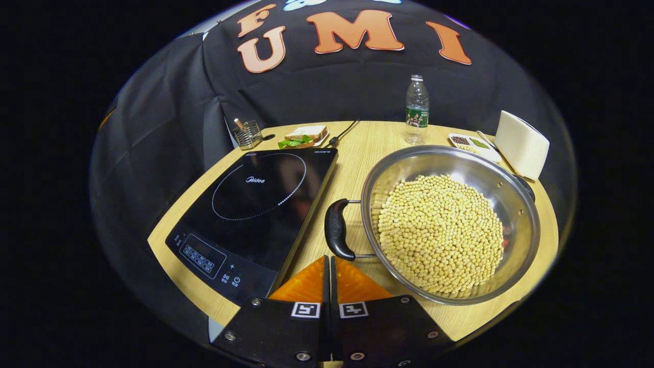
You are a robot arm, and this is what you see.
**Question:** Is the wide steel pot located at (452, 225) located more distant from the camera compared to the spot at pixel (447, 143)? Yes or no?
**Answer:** no

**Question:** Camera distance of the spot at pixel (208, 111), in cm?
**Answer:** 61.4 cm

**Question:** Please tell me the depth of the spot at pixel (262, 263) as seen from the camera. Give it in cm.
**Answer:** 15.5 cm

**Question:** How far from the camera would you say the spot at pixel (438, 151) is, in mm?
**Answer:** 240 mm

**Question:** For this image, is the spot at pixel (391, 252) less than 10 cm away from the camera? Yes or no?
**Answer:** no

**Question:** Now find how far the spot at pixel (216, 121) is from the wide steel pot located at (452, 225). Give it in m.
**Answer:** 1.045 m

